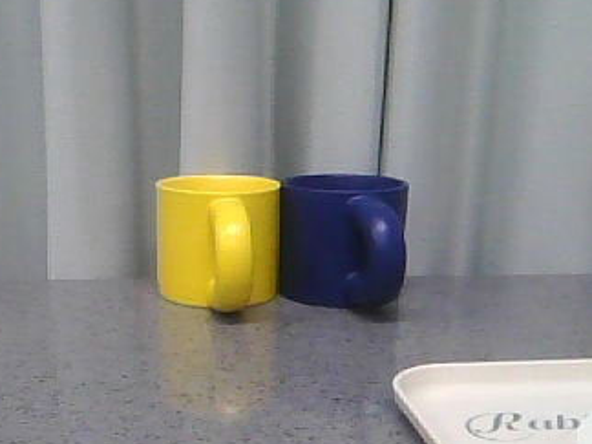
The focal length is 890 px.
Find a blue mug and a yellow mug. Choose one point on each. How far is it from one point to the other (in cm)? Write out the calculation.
Blue mug: at (342, 222), depth ≈ 59.0 cm
Yellow mug: at (216, 218), depth ≈ 57.6 cm
Offset across the image ≈ 8.3 cm
Depth offset = 59.0 - 57.6 = 1.4 cm
Straight-line distance = √(offset across the image² + depth offset²) = √(8.3² + 1.4²) = 8.4 cm
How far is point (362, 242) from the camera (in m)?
0.578
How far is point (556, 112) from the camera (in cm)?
67.1
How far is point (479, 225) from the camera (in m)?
0.701
